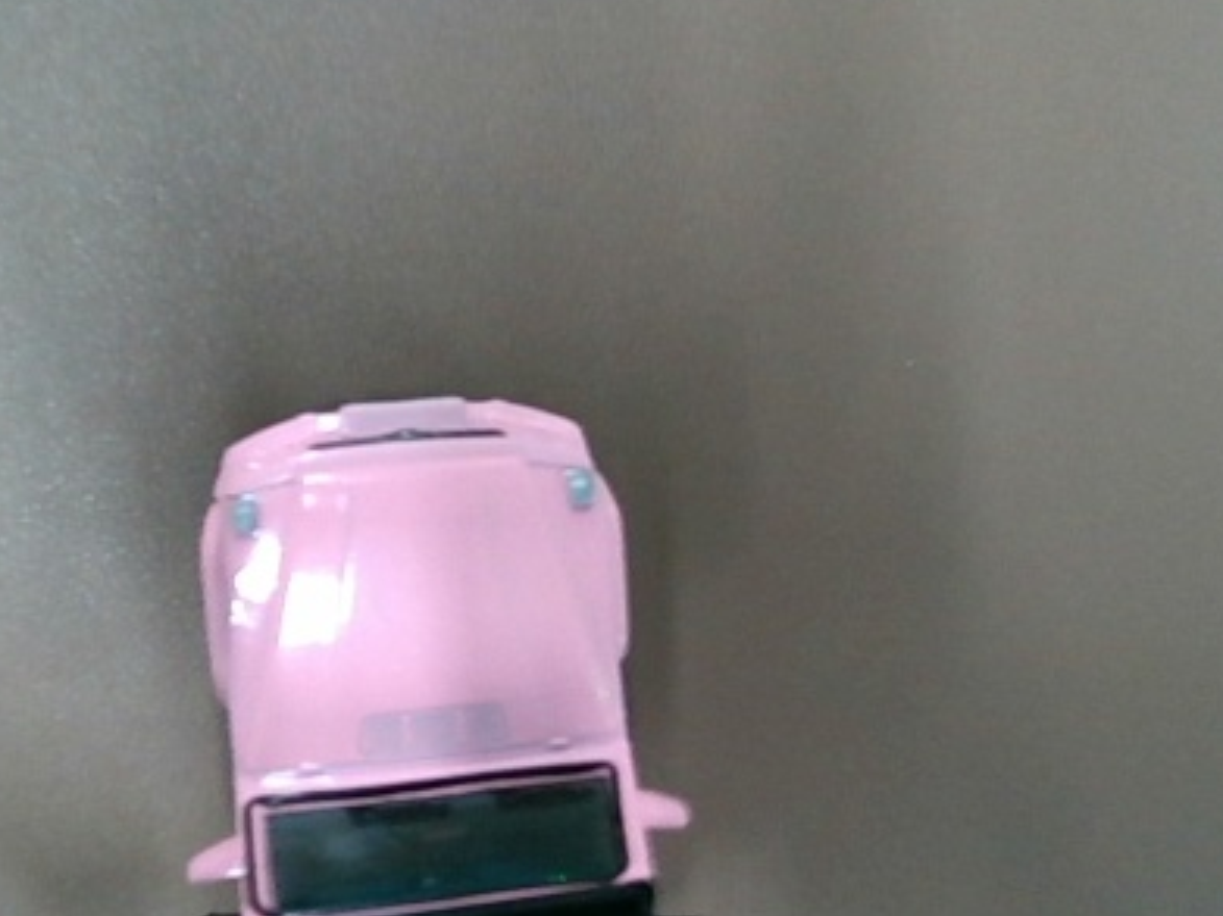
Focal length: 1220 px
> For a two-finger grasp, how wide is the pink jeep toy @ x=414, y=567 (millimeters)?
About 48 mm across.
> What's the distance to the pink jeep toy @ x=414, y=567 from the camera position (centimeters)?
13.7 cm from the camera.
